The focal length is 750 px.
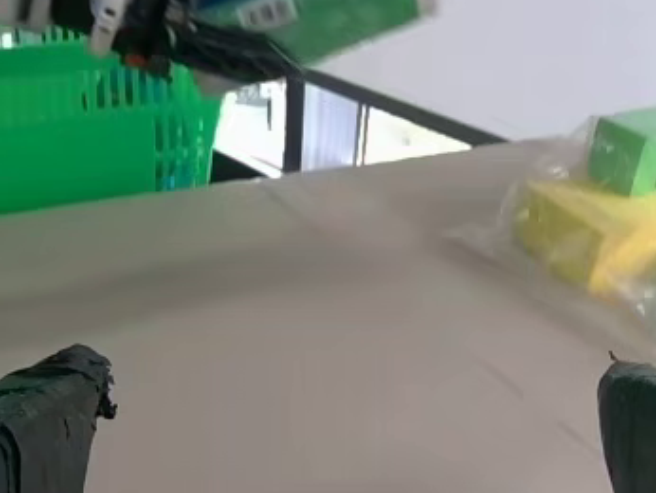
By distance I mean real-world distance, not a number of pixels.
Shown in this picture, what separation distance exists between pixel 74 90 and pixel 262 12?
0.205m

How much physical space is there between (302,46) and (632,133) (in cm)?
21.1

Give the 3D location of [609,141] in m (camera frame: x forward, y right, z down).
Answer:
(0.498, 0.178, -0.065)

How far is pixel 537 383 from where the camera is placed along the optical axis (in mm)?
395

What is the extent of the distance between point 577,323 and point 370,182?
256 millimetres

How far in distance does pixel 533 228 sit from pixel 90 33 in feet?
1.021

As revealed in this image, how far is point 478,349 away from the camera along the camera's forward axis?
1.382 feet

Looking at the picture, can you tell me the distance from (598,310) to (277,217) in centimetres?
24.2

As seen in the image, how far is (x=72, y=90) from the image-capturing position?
547 millimetres

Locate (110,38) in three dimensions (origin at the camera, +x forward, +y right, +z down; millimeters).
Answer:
(384, -110, -104)

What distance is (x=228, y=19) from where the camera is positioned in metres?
0.404

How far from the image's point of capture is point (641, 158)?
1.569 feet

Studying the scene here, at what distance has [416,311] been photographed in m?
0.454

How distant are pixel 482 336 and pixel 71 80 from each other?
34.0cm

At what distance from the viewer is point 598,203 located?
491 mm

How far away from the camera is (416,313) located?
45.2cm

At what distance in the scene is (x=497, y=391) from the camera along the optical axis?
38.4cm

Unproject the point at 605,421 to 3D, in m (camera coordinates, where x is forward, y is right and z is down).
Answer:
(0.101, 0.037, 0.024)
